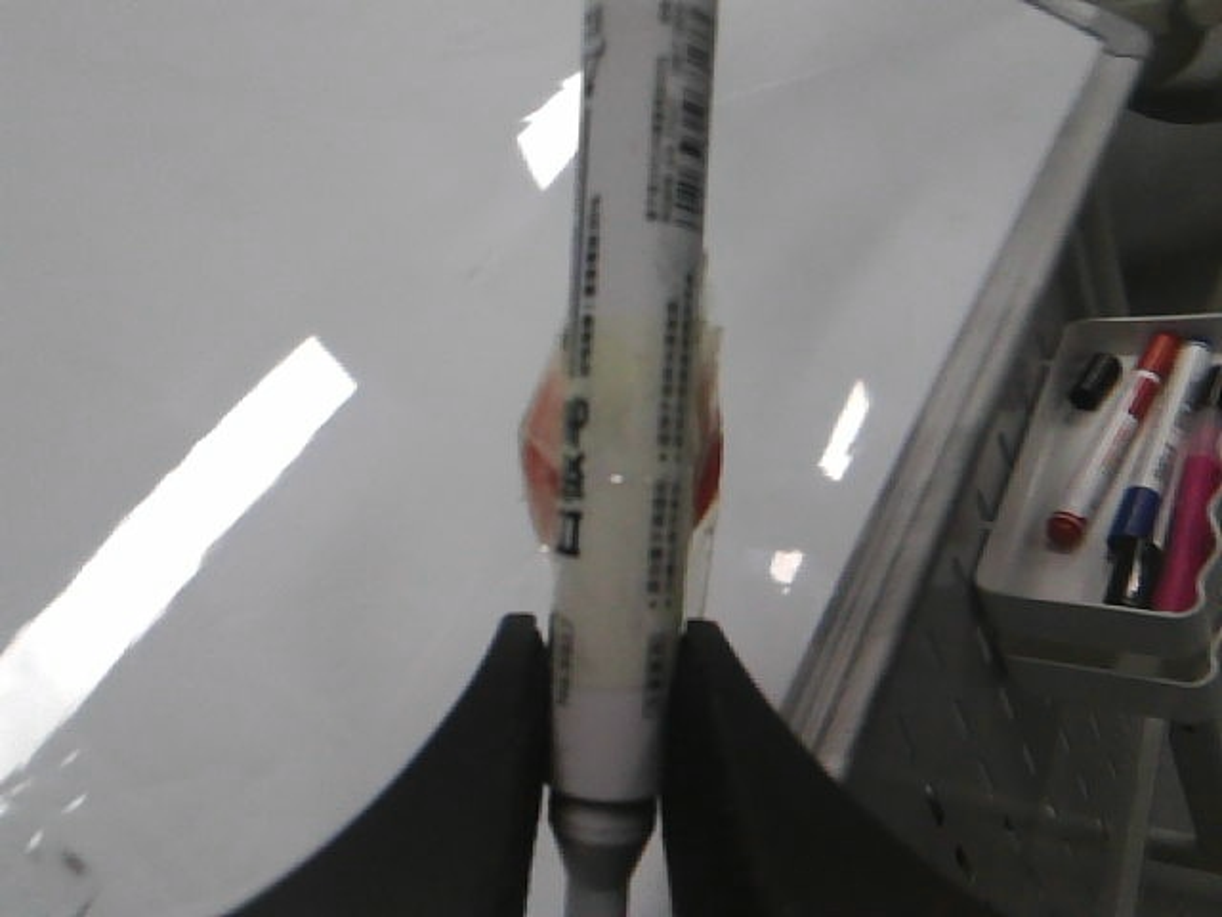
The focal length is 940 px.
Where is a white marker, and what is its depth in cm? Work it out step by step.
Position in the image: (642, 153)
Opposite edges: (561, 454), (692, 461)
Size in pixels = sqrt((692 - 561)^2 + (461 - 454)^2) = 131 px
Physical size: about 1.5 cm
Depth = focal length * physical size / size in pixels = 940 * 1.5 / 131 = 10.8 cm
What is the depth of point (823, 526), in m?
0.249
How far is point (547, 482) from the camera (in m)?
0.113
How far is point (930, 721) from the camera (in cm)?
37.2
